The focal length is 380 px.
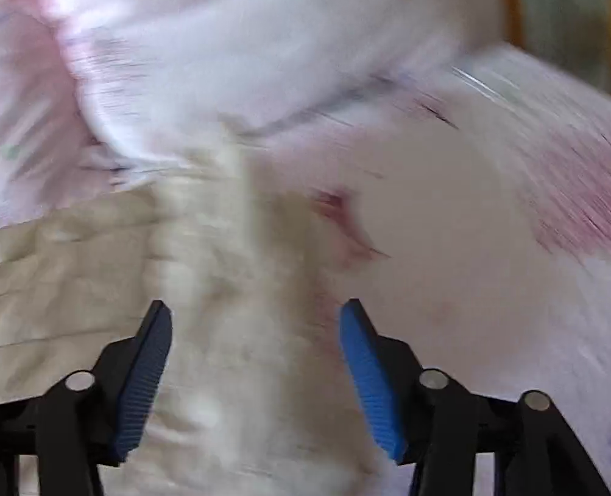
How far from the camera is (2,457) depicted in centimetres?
5.0

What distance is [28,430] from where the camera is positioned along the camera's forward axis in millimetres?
57

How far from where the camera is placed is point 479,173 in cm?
29.8

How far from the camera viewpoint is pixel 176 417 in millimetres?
168

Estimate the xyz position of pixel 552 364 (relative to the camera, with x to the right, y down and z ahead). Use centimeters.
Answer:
(13.9, 6.7, 16.7)

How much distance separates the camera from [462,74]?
1.507 ft

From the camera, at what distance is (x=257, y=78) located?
39.3cm

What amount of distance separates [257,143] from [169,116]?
4.47 inches

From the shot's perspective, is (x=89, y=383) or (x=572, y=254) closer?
(x=89, y=383)

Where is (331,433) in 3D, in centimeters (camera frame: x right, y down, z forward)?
(1.4, 8.2, 15.1)

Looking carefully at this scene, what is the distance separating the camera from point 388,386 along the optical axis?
0.270 feet

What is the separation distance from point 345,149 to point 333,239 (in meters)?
0.135

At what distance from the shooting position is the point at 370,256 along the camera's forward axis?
262 millimetres

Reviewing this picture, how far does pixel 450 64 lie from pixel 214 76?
334mm

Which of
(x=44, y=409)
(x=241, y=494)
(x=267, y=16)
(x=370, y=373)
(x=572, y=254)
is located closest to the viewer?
(x=44, y=409)

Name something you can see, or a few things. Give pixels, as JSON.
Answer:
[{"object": "jacket", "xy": [111, 325]}]

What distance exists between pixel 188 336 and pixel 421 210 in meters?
0.194

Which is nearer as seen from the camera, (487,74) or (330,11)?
(330,11)
